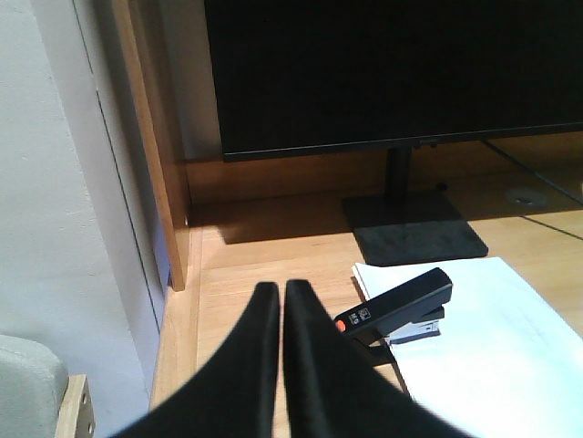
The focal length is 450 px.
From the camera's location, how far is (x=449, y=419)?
0.414 metres

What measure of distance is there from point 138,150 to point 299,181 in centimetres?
26.3

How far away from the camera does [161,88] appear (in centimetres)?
55.0

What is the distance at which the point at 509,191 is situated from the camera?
0.758 meters

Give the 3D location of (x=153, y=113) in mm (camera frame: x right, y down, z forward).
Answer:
(-128, -94, 476)

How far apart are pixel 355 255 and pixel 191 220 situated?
0.883 feet

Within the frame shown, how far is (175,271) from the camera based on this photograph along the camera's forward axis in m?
0.568

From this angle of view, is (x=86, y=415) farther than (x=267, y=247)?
No

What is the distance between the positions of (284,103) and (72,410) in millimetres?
438

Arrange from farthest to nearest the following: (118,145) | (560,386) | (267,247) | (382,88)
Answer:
(267,247) → (118,145) → (382,88) → (560,386)

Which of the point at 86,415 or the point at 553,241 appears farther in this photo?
the point at 553,241

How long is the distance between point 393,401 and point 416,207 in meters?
0.678

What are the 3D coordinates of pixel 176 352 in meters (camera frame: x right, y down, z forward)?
(-0.109, 0.165, 0.502)

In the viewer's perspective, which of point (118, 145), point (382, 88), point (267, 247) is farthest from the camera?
point (267, 247)

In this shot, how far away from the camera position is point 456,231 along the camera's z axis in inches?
25.83

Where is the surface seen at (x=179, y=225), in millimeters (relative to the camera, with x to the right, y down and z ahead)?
(-125, 30, 590)

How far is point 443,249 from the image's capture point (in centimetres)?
62.1

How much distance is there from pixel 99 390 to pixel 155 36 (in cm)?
48.1

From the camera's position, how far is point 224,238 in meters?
0.683

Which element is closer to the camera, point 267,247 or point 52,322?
point 52,322

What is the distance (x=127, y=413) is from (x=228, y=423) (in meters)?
0.705

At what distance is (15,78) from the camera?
422 millimetres

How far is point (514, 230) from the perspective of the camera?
2.184 feet
